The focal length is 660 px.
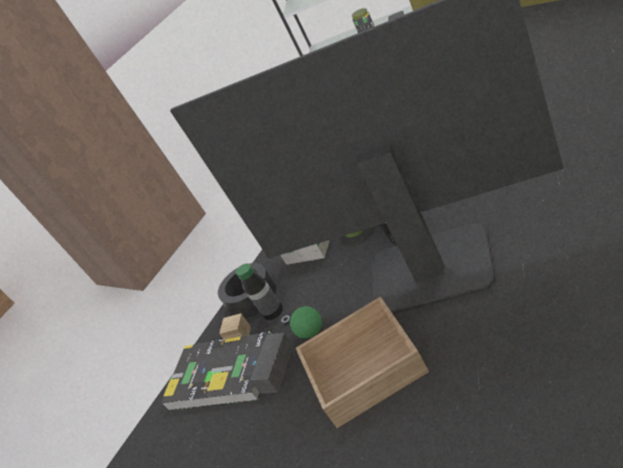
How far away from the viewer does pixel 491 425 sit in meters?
0.904

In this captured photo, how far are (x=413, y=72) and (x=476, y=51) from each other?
0.091 m

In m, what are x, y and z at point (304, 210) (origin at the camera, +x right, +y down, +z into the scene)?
(-0.012, -0.040, 1.115)

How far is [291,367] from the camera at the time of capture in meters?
1.159

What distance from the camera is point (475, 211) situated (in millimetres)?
1251

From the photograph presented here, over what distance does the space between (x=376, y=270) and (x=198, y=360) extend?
14.70 inches

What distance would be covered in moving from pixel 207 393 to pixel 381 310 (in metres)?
0.340

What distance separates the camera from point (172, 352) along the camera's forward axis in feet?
8.584

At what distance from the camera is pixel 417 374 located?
3.328 ft

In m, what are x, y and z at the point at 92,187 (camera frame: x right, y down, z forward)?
(-0.921, -0.193, 2.827)

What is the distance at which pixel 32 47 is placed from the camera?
2.610 m

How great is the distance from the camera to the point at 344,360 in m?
1.112

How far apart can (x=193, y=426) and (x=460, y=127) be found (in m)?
0.678

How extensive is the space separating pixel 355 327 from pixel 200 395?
0.303 m

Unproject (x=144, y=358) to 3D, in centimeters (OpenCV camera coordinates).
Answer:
(-66.8, 49.8, 266.8)

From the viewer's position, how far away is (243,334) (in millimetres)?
1258

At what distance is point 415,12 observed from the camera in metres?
0.885

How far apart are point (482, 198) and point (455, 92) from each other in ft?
1.195
